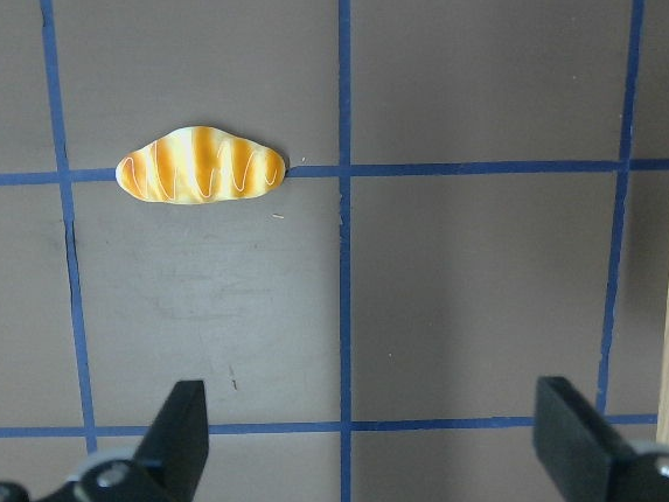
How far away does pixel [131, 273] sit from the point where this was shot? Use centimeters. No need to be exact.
48cm
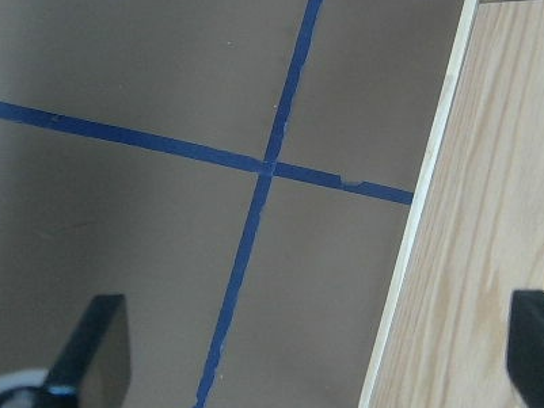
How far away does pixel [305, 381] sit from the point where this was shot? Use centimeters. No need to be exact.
47cm
